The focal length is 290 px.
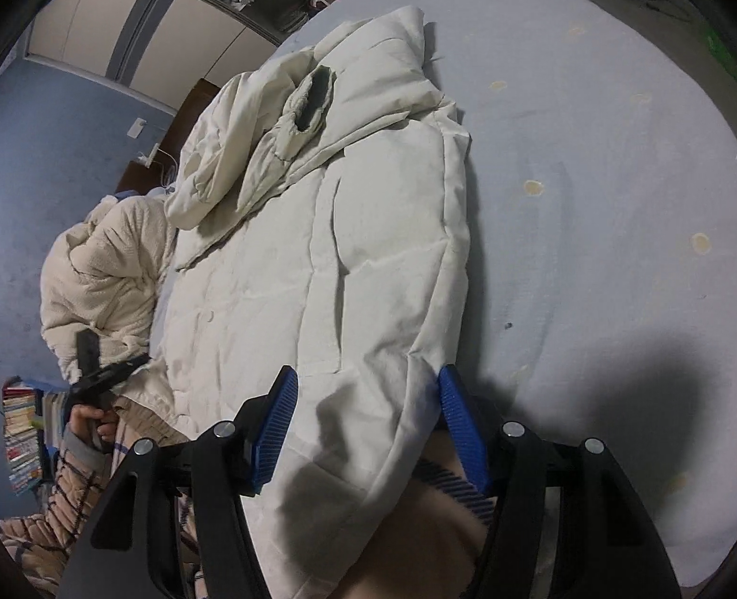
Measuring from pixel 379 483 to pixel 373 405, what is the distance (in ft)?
0.118

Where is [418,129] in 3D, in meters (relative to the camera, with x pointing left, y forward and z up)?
(-0.038, 0.196, 0.130)

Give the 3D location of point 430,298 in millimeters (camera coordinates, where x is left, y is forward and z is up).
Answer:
(-30, 140, 1)

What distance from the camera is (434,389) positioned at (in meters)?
0.123

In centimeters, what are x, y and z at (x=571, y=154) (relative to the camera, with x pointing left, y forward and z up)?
(-12.2, 12.8, 8.7)

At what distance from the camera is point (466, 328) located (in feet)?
0.513

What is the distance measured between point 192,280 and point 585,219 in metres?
0.507

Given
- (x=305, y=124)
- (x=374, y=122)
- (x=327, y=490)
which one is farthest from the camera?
(x=305, y=124)

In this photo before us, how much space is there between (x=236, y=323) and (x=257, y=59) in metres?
1.766

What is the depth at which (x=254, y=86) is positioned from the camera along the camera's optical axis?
0.273 metres

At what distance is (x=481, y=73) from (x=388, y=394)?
27.7 centimetres

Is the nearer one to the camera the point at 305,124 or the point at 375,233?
the point at 375,233

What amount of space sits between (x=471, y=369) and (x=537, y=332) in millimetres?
40

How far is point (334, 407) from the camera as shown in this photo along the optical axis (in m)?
0.134

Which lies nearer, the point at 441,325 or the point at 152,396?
the point at 441,325

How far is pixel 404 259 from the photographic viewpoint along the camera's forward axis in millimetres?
159

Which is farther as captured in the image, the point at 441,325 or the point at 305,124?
the point at 305,124

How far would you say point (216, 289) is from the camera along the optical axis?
0.334 meters

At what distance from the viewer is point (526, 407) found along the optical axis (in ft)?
0.399

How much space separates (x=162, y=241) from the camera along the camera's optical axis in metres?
0.821

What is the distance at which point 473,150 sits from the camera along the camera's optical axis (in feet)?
0.605

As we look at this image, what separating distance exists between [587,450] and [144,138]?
2301mm

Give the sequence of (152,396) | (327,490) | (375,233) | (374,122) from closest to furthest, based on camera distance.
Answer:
1. (327,490)
2. (375,233)
3. (374,122)
4. (152,396)
